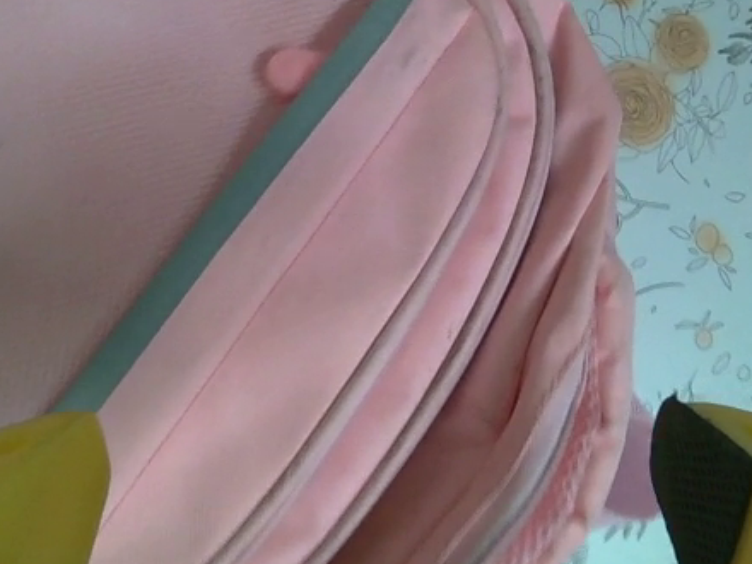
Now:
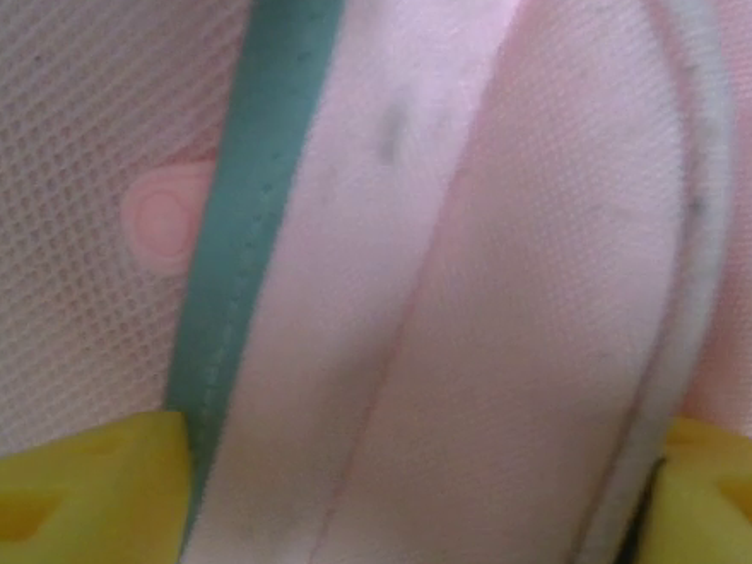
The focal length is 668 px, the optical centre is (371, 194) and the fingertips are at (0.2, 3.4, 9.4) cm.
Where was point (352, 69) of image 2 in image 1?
[401, 32]
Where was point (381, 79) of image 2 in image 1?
[409, 39]
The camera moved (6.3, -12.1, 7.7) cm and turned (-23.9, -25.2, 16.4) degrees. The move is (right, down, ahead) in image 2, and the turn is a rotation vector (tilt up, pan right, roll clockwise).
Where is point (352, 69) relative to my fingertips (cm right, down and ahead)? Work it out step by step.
In image 1: (401, 32)
Lens distortion: small
Corrected for the turn = (401, 32) rotated by (23.9, 25.2, -16.4) degrees = (651, -423)
Parallax in y = -423 - 69 = -492 px
Pixels from centre = -423 - 194 = -617 px
Depth = (focal length * move down - pixels from centre * move ahead) / parallax = (668 * (-12.1) - (-617) * 7.7) / (-492) = (-8082.8 - (-4750.9)) / (-492) = -3331.9 / (-492) = 6.8 cm
Right of the camera = (x - centre x) * depth / focal length = (352 - 371) * 6.8 / 668 = -0.2 cm
Down from the camera = (y - centre y) * depth / focal length = (69 - 194) * 6.8 / 668 = -1.3 cm
From the fingertips = (right, down, depth) - fingertips = (-0.2, -1.3, 6.8) - (0.2, 3.4, 9.4) = (-0.4, -4.7, -2.6) cm
Would closing now pinch that exact spot? no
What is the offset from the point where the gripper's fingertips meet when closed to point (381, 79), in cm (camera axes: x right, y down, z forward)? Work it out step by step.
In image 1: (409, 39)
Lens distortion: small
Corrected for the turn = (409, 39) rotated by (23.9, 25.2, -16.4) degrees = (665, -418)
Parallax in y = -418 - 79 = -497 px
Pixels from centre = -418 - 194 = -612 px
Depth = (focal length * move down - pixels from centre * move ahead) / parallax = (668 * (-12.1) - (-612) * 7.7) / (-497) = (-8082.8 - (-4712.4)) / (-497) = -3370.4 / (-497) = 6.8 cm
Right of the camera = (x - centre x) * depth / focal length = (381 - 371) * 6.8 / 668 = 0.1 cm
Down from the camera = (y - centre y) * depth / focal length = (79 - 194) * 6.8 / 668 = -1.2 cm
From the fingertips = (right, down, depth) - fingertips = (0.1, -1.2, 6.8) - (0.2, 3.4, 9.4) = (-0.1, -4.6, -2.6) cm
Would closing now pinch that exact spot? no
